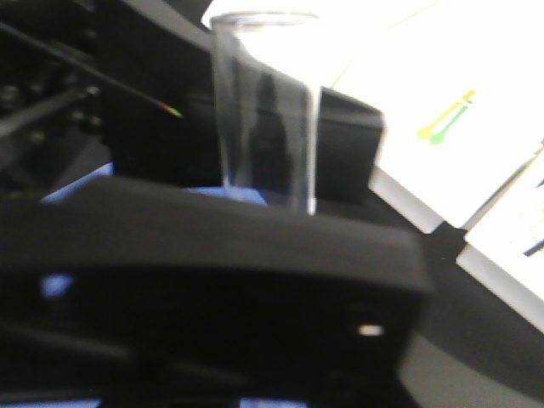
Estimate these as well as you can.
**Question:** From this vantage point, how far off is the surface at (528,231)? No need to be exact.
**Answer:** 36 cm or so.

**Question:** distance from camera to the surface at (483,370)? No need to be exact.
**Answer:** Roughly 35 cm.

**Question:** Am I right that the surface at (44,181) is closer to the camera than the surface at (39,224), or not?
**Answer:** Nope

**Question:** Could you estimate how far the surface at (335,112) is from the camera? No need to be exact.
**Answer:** Close to 12 cm.

